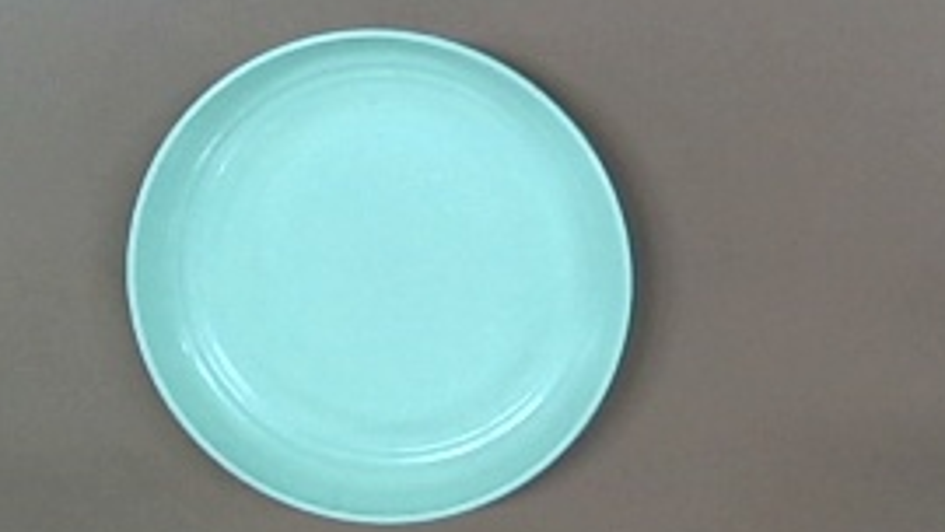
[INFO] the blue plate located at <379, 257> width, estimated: 19.9cm
